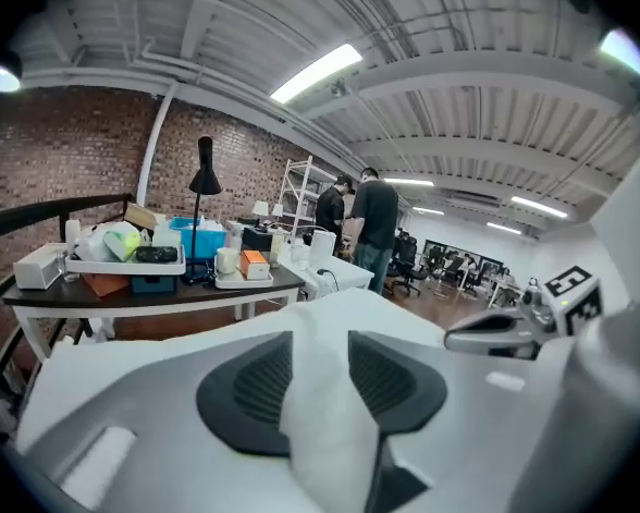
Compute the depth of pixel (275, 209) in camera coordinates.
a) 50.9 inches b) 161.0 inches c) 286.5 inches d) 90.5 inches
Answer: d)
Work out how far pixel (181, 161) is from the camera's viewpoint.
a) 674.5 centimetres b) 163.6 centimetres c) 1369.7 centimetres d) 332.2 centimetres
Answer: b)
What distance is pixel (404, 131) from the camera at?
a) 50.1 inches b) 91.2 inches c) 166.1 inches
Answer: b)
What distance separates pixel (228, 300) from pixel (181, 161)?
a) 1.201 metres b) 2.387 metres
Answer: b)
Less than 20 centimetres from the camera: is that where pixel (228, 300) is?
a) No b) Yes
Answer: a)
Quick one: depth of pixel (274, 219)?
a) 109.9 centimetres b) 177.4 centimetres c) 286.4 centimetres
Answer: c)
